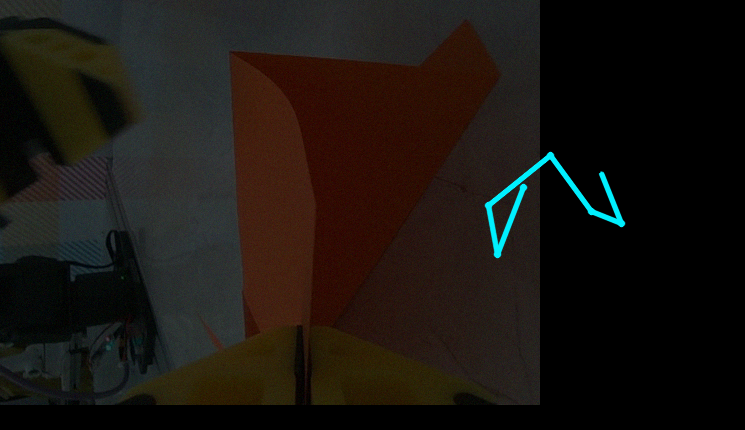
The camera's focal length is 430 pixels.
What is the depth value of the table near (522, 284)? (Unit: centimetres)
10.2 centimetres.
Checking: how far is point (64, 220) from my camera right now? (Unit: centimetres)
79.9 centimetres.
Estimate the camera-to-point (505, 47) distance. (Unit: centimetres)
10.3 centimetres.
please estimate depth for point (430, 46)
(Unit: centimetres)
12.4 centimetres.
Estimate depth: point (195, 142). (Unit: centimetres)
32.7 centimetres.
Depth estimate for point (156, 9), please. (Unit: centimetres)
43.0 centimetres.
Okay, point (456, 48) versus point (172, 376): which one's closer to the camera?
Point (172, 376).
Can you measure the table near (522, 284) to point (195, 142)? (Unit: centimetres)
26.2 centimetres.
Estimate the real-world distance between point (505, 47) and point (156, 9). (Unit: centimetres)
40.1 centimetres.
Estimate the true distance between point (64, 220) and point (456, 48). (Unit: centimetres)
80.7 centimetres.
